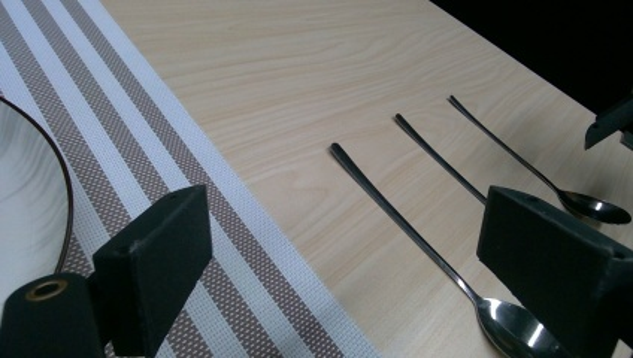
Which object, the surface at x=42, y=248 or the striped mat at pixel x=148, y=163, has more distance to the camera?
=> The striped mat at pixel x=148, y=163
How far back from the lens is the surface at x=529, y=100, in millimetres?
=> About 406 mm
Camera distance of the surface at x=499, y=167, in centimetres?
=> About 28.9 cm
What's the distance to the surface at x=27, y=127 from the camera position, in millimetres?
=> About 139 mm
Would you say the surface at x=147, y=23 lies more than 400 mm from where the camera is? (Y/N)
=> N
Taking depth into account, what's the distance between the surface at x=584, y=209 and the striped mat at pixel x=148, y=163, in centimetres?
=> About 33.6 cm
